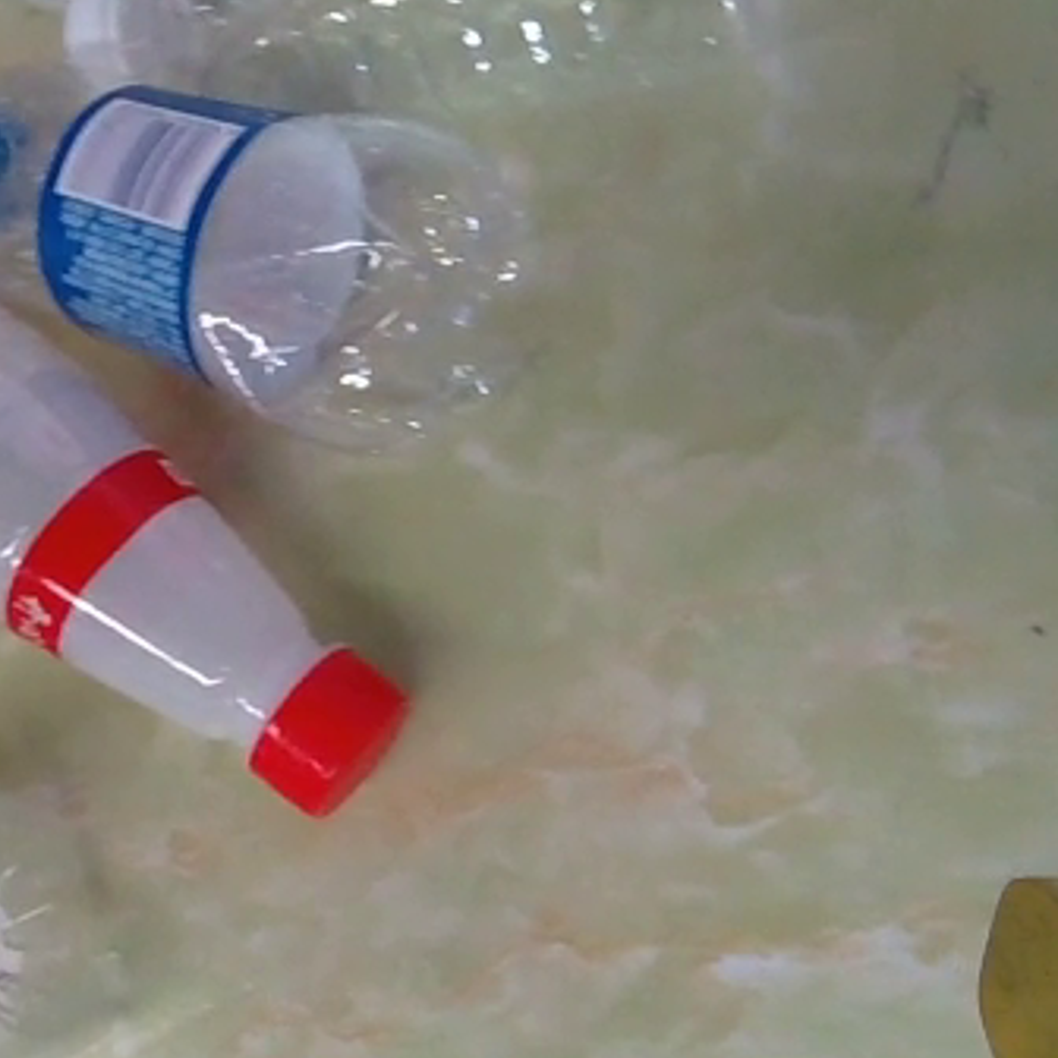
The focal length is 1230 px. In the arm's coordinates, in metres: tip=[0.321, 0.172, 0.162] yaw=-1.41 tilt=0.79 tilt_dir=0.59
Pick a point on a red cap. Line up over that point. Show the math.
Red cap: at (335, 719)
Spot straight below the gripper: (685, 866)
Gap right in the picture ~ -0.057 m
Gap up in the picture ~ 0.028 m
Picture right, in the arm's axes = (cos(yaw), sin(yaw)) = (cos(-1.41), sin(-1.41)) = (0.160, -0.987)
Picture up, in the arm's axes = (-sin(yaw), cos(yaw)) = (0.987, 0.160)
Move = gap right * picture right + gap up * picture up = -0.057 * (0.160, -0.987) + 0.028 * (0.987, 0.160) = (0.019, 0.061) m
New position = tip + move = (0.321, 0.172) + (0.019, 0.061) = (0.340, 0.233) m
Distance to move = sqrt(0.019**2 + 0.061**2) = 0.064 m
Already lined up (within 0.02 m)? 0.064 >= 0.02, so no
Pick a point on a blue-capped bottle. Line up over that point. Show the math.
Blue-capped bottle: at (322, 262)
Spot straight below the gripper: (685, 866)
Gap right in the picture ~ -0.046 m
Gap up in the picture ~ 0.106 m
Picture right, in the arm's axes = (cos(yaw), sin(yaw)) = (cos(-1.41), sin(-1.41)) = (0.160, -0.987)
Picture up, in the arm's axes = (-sin(yaw), cos(yaw)) = (0.987, 0.160)
Move = gap right * picture right + gap up * picture up = -0.046 * (0.160, -0.987) + 0.106 * (0.987, 0.160) = (0.097, 0.062) m
New position = tip + move = (0.321, 0.172) + (0.097, 0.062) = (0.418, 0.234) m
Distance to move = sqrt(0.097**2 + 0.062**2) = 0.115 m
Already lined up (within 0.02 m)? 0.115 >= 0.02, so no
